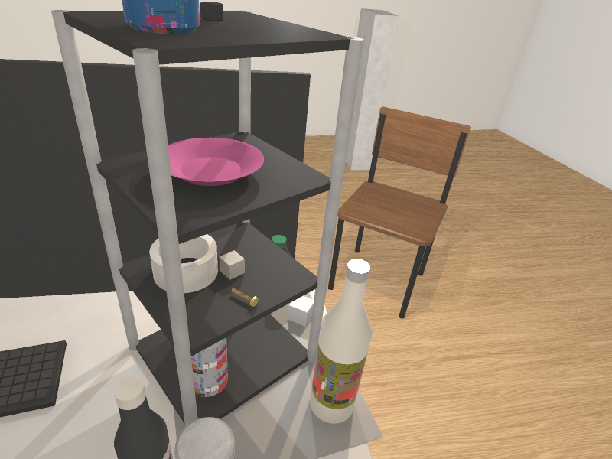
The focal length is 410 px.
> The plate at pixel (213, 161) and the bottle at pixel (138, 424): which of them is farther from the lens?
The plate.
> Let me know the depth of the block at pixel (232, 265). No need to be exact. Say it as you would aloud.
Sixty-four centimetres.
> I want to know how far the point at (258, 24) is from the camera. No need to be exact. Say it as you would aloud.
Fifty centimetres.
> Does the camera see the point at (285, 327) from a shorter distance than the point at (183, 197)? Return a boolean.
False
